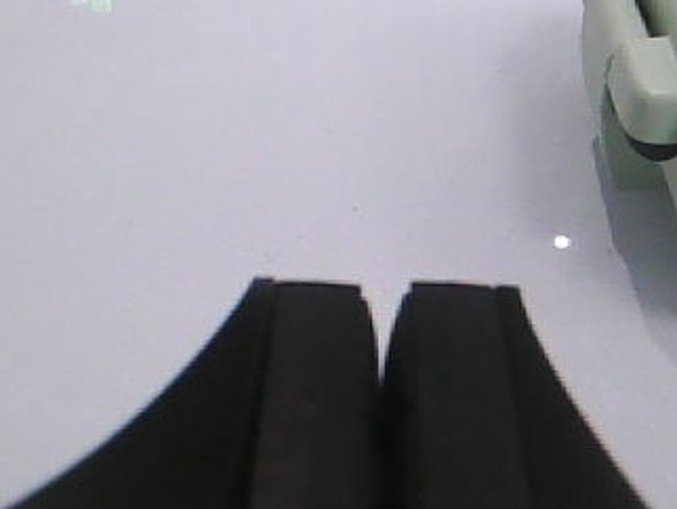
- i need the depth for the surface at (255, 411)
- 9.1 cm
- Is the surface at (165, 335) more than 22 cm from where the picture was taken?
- Yep
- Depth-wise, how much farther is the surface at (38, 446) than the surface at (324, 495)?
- 28.0 cm
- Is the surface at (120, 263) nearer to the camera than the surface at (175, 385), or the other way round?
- The surface at (175, 385)
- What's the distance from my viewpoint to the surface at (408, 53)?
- 59.0 cm
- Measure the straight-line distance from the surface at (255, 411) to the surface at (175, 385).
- 0.8 cm
